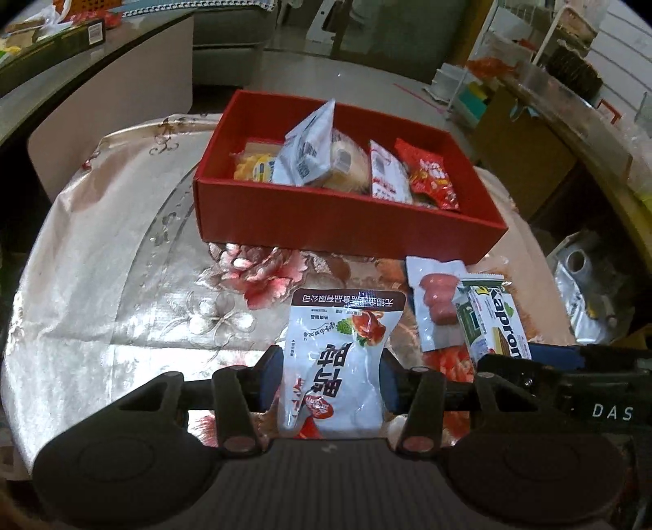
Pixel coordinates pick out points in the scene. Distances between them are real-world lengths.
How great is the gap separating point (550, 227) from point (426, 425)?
2.858 feet

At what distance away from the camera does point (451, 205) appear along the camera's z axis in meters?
0.32

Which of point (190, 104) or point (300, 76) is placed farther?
point (300, 76)

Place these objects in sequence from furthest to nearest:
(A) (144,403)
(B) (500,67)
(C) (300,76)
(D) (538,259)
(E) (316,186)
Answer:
(C) (300,76) → (B) (500,67) → (D) (538,259) → (E) (316,186) → (A) (144,403)

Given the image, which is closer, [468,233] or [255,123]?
[468,233]

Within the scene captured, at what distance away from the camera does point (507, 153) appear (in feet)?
2.34

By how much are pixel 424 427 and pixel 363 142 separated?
1.222ft

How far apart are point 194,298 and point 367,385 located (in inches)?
6.23

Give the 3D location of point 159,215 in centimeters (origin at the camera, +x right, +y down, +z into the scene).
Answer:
(-16.3, -6.6, 25.7)

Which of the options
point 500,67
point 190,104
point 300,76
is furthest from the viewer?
point 300,76

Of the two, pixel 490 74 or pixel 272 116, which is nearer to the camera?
pixel 272 116

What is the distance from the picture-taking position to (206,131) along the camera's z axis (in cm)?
34.7

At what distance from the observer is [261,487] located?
1.87 inches

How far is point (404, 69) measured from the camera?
1.53m

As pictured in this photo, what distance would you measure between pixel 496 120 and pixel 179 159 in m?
0.90

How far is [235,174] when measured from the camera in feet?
0.89

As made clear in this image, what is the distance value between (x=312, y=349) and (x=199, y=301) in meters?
0.12

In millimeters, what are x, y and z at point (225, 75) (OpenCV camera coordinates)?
(-302, -615, 706)

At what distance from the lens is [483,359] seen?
0.16 meters

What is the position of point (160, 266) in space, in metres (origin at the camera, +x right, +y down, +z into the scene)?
(-0.142, -0.015, 0.230)

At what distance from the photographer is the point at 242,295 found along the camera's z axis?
0.24 m

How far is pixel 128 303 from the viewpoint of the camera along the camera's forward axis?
207 millimetres

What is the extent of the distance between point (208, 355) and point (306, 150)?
175 mm
